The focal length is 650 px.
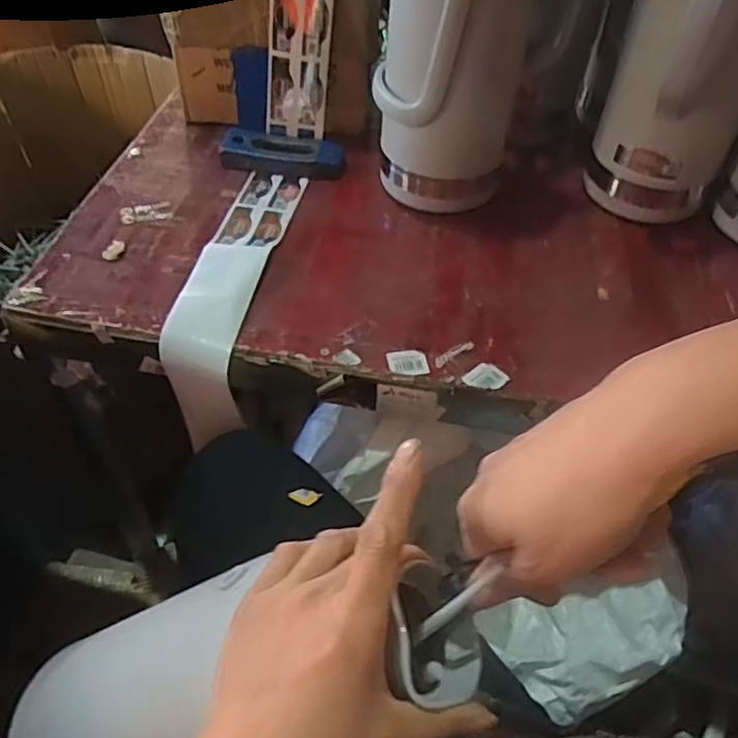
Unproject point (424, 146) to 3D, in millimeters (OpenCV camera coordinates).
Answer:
(56, -225, 655)

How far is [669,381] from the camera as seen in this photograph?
0.232 m

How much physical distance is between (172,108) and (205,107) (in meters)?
0.065

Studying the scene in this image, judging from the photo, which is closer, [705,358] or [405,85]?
[705,358]

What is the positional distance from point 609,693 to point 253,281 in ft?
1.683

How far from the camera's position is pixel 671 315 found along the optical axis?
0.606 m

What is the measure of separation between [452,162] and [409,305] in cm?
17.3

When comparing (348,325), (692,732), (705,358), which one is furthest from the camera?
(692,732)

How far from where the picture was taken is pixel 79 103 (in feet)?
4.008

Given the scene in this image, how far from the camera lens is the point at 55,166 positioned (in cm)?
127.5

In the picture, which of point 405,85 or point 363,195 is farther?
point 363,195

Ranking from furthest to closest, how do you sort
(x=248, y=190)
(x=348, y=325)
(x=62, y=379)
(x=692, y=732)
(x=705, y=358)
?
(x=692, y=732)
(x=248, y=190)
(x=62, y=379)
(x=348, y=325)
(x=705, y=358)

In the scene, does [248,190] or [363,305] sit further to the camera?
[248,190]

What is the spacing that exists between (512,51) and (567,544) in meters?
0.513

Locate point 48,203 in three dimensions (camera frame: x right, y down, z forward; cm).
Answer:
(-64.5, -33.2, 129.9)

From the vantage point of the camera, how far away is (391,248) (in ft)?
2.164

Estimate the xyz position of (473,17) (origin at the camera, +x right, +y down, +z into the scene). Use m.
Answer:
(0.090, -0.305, 0.560)

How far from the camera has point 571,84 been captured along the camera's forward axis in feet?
2.512

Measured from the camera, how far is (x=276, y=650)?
264 millimetres

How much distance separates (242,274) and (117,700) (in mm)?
364

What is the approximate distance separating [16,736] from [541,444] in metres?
0.401

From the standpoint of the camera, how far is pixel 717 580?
975 millimetres

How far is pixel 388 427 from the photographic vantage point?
0.622 metres
